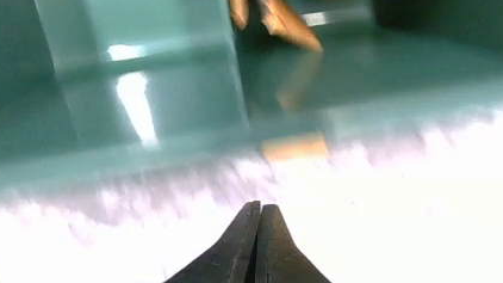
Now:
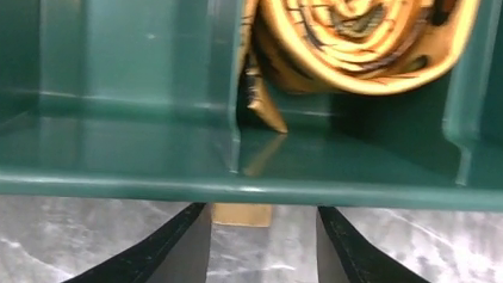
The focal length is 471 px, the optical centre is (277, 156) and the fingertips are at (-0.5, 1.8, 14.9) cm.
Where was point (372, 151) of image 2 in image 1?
[429, 45]
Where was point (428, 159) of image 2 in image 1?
[499, 39]
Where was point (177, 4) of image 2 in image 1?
out of view
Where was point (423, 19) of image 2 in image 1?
out of view
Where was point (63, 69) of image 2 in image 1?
[68, 28]
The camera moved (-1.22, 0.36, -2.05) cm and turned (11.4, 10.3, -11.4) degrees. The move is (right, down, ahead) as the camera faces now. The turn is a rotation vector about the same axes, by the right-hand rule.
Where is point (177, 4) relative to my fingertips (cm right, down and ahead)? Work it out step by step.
Match in image 1: out of view, so can't triangulate
Depth ≈ 16.9 cm
Right of the camera = (x − centre x) × depth ÷ focal length = (177 − 277) × 16.9 ÷ 471 = -3.6 cm
Down from the camera = (y − centre y) × depth ÷ focal length = (4 − 156) × 16.9 ÷ 471 = -5.5 cm
Offset = (right, down, depth) − fingertips = (-3.6, -5.5, 16.9) − (-0.5, 1.8, 14.9) = (-3.1, -7.3, 2.0) cm
If I closed now, would that point be between the fingertips? no
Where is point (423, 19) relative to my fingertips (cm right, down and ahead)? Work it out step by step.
Match in image 1: out of view, so can't triangulate
Depth ≈ 13.1 cm
Right of the camera = (x − centre x) × depth ÷ focal length = (423 − 277) × 13.1 ÷ 471 = 4.1 cm
Down from the camera = (y − centre y) × depth ÷ focal length = (19 − 156) × 13.1 ÷ 471 = -3.8 cm
Offset = (right, down, depth) − fingertips = (4.1, -3.8, 13.1) − (-0.5, 1.8, 14.9) = (4.6, -5.6, -1.8) cm
If I closed now, would that point be between the fingertips? no
